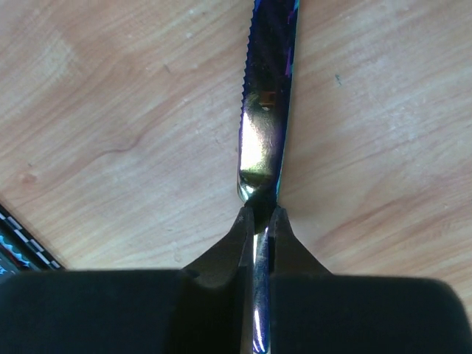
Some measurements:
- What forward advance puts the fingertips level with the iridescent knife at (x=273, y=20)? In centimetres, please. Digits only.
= 3.7
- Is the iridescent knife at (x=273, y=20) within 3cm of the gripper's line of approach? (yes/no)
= No.
